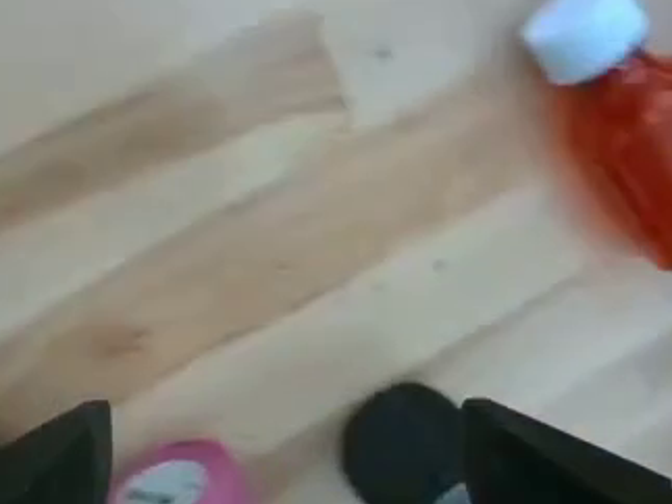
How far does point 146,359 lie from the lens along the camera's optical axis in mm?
214

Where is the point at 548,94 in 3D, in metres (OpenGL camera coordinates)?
(0.071, 0.053, -0.249)

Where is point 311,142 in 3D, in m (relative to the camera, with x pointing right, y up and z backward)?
(-0.009, 0.034, -0.219)

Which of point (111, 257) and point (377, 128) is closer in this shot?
point (111, 257)

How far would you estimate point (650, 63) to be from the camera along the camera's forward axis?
0.762 feet

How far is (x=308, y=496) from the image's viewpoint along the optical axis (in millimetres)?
252

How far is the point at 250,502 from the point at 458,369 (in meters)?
0.097

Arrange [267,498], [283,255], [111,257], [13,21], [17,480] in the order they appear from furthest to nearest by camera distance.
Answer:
[267,498] → [283,255] → [111,257] → [13,21] → [17,480]

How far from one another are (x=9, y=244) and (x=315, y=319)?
10.4cm

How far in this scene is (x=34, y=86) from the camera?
0.182 meters

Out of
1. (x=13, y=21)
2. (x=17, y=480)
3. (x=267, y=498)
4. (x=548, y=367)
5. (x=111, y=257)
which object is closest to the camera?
(x=17, y=480)

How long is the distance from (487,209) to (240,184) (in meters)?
0.091

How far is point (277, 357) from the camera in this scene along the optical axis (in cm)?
23.2

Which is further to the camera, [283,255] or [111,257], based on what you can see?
[283,255]

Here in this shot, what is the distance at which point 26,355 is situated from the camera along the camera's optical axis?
7.79 inches

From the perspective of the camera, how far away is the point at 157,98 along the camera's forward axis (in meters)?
0.197

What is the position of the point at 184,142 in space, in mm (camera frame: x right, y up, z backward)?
(-46, 33, -203)

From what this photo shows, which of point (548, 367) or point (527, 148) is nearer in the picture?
point (527, 148)

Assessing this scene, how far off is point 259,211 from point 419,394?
9.0 cm

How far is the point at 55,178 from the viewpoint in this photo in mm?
190

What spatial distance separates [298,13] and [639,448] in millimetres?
239

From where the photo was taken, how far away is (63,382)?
205mm

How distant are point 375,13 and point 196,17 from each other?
0.184 ft
